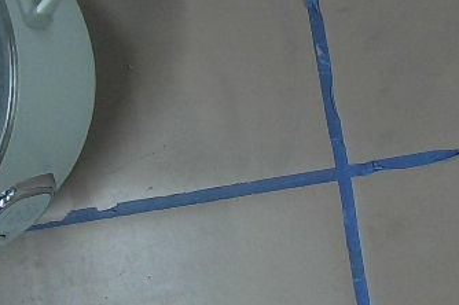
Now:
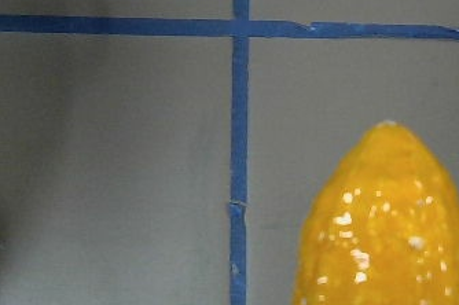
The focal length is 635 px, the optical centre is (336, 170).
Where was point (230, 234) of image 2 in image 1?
[310, 23]
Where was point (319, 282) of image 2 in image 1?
moved
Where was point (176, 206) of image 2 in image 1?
[263, 8]
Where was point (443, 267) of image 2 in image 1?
moved
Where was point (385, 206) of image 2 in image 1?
out of view
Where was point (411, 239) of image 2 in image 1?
out of view
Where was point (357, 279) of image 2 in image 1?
out of view
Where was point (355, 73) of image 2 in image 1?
out of view
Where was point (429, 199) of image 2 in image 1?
moved
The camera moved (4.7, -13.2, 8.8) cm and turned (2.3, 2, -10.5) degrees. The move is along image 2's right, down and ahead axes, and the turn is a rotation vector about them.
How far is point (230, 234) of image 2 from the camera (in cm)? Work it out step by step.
Same point in image 1: (310, 23)
Lens distortion: small
With the camera's turn undone = (310, 23) rotated by (-2.3, -2, 10.5) degrees = (313, 45)
Disparity in y = 45 - 234 = -189 px
Pixels from centre = 45 - 170 = -125 px
Depth = (focal length * move down - pixels from centre * move ahead) / disparity = (635 * (-13.2) - (-125) * 8.8) / (-189) = (-8382 - (-1100)) / (-189) = -7282 / (-189) = 38.5 cm
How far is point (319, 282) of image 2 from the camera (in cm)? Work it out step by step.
Same point in image 1: it moved, so can't triangulate
Estimated depth: about 12.8 cm
